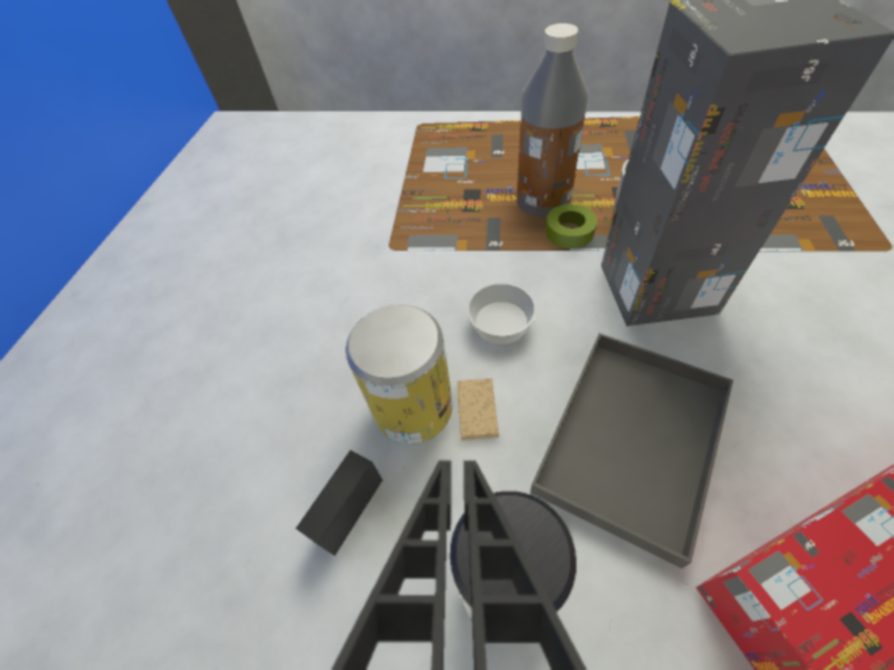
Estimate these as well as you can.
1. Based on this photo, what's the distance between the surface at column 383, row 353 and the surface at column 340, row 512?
About 12 cm.
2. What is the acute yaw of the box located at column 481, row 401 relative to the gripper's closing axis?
About 87 degrees.
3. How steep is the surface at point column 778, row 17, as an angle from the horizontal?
About 0 degrees.
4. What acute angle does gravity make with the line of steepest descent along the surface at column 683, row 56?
About 0 degrees.
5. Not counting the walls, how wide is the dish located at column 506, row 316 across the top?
About 6 cm.
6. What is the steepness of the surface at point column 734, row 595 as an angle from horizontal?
About 90 degrees.
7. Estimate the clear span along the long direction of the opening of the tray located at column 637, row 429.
About 16 cm.
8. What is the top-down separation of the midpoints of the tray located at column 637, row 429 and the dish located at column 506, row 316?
About 17 cm.
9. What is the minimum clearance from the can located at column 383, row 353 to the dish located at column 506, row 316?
About 6 cm.
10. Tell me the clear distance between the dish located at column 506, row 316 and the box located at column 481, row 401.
About 4 cm.
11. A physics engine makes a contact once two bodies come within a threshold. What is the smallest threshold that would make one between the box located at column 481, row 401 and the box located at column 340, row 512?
About 7 cm.
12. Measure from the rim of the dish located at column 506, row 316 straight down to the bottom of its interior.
About 2 cm.
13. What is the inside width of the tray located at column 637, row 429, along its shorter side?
About 11 cm.
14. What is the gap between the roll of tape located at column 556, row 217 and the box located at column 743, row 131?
About 4 cm.
